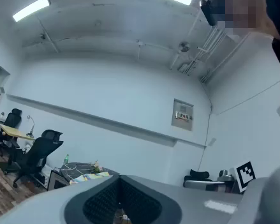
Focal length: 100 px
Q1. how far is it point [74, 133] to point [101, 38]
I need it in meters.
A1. Approximately 2.09m.

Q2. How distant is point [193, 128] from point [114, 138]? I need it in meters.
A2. Approximately 1.50m.

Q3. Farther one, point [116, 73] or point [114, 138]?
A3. Point [116, 73].

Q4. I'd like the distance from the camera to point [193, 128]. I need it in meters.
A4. Approximately 1.80m.

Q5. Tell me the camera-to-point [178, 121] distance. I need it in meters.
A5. Approximately 1.81m.

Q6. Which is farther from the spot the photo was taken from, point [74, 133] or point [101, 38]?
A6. Point [101, 38].

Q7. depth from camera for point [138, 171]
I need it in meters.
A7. Approximately 1.46m.

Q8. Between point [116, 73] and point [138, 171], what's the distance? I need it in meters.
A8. Approximately 1.92m.

